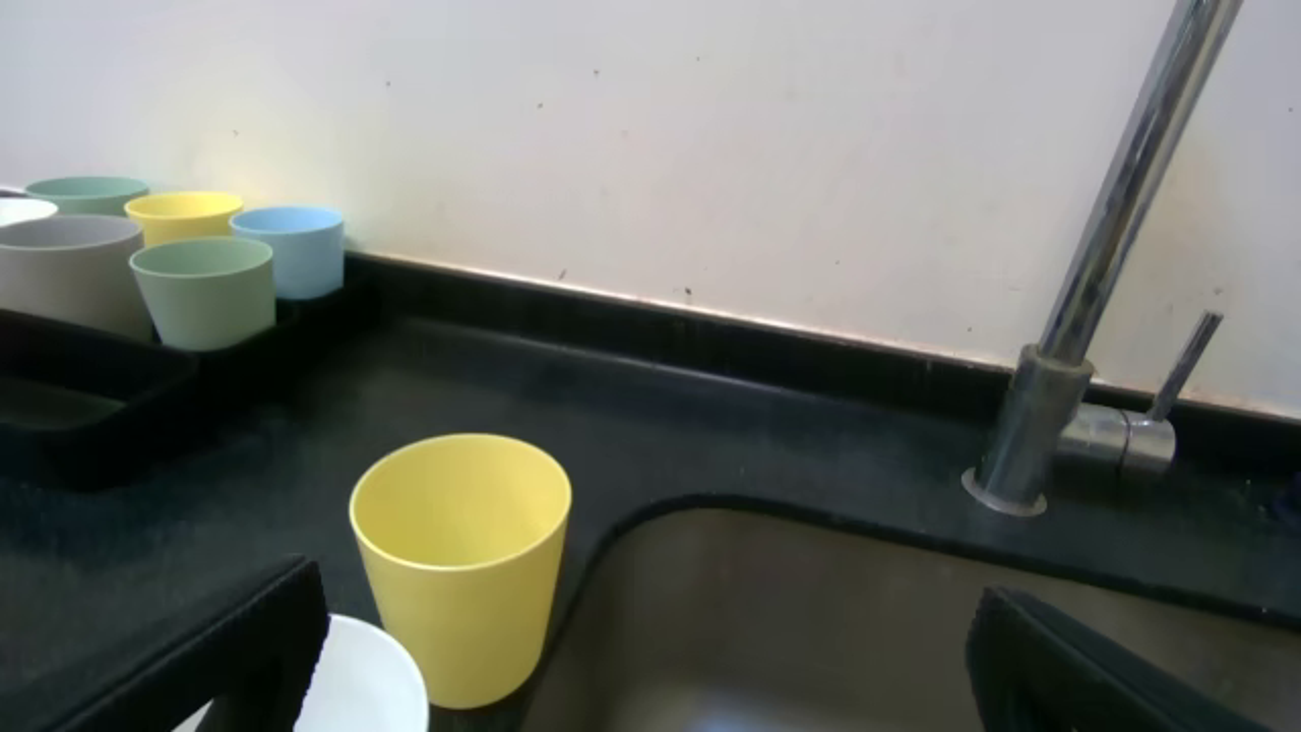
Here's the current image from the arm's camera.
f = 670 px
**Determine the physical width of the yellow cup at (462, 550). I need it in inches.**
Best guess: 2.6 in.

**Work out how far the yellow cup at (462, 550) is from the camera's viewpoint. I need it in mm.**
The camera is 277 mm from the yellow cup at (462, 550).

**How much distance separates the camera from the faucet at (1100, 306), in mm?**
About 346 mm.

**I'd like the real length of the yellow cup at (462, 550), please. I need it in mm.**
around 101 mm

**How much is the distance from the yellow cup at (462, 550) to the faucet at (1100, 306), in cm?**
Roughly 34.0 cm in a straight line.

